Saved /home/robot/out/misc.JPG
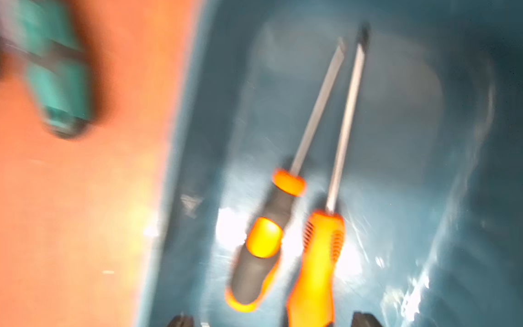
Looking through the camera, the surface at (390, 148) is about 17.4cm away.
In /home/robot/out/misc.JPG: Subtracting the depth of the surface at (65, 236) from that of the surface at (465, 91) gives -5.0cm.
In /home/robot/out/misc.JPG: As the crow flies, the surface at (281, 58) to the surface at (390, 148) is 7.9cm.
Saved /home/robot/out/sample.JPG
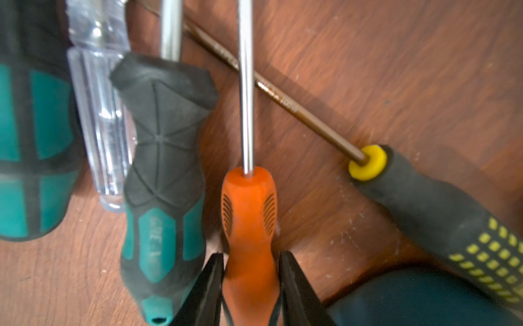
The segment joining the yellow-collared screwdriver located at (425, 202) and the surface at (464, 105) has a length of 4.1cm.
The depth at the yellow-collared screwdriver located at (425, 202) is 6.7cm.
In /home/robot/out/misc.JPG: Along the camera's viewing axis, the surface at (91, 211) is 20.9cm out.
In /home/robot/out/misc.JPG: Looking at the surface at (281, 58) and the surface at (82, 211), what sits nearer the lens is the surface at (281, 58).
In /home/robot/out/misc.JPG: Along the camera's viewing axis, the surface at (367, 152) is 17.6cm out.
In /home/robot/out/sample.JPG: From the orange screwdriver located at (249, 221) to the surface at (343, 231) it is 5.7cm.
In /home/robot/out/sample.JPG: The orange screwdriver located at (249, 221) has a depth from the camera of 7.0cm.
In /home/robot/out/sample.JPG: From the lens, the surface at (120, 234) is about 9.7cm away.
